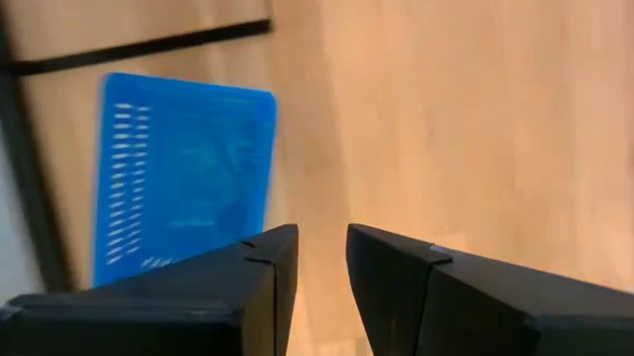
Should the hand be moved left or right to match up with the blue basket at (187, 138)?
left
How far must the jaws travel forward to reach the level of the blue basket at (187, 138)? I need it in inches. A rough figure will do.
7
